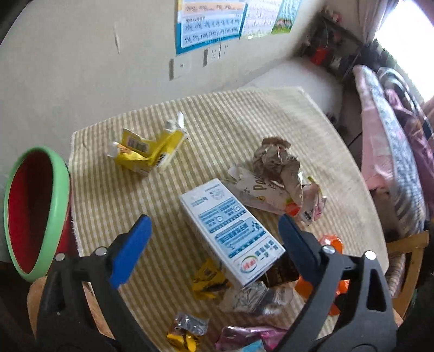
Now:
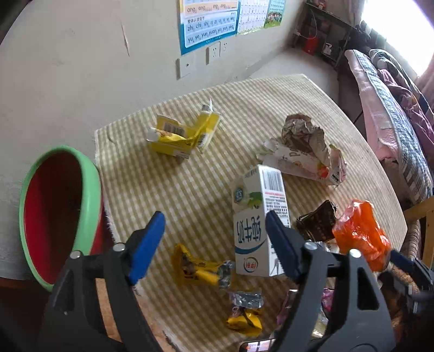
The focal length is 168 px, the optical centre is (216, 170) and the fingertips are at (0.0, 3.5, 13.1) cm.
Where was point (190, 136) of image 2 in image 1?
[148, 155]
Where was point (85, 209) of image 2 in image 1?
[53, 209]
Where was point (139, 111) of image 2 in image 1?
[115, 117]
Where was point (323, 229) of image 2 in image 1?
[281, 271]
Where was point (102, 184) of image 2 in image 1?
[71, 189]
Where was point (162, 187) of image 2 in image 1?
[120, 201]
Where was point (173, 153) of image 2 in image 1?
[133, 169]
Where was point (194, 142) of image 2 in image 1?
[153, 161]
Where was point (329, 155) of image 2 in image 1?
[301, 192]
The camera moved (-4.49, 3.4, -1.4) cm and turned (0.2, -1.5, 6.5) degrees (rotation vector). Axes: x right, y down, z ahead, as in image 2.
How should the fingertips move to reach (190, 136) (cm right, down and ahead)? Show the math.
In image 1: (148, 155)
Lens distortion: too large to triangulate
Depth ≈ 20.9 cm
Right of the camera ≈ -3.3 cm
Down from the camera ≈ -4.4 cm
From the fingertips = (right, down, depth) − fingertips = (-3.3, -4.4, 20.9) − (0.0, 3.5, 13.1) = (-3.3, -7.9, 7.8) cm
Would the fingertips close on that exact spot? no
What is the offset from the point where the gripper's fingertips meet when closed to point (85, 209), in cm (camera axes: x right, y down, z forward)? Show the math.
In image 1: (53, 209)
Lens distortion: too large to triangulate
Depth ≈ 14.8 cm
Right of the camera ≈ -15.3 cm
Down from the camera ≈ 4.6 cm
From the fingertips = (right, down, depth) − fingertips = (-15.3, 4.6, 14.8) − (0.0, 3.5, 13.1) = (-15.3, 1.1, 1.7) cm
Would the fingertips close on that exact spot? no
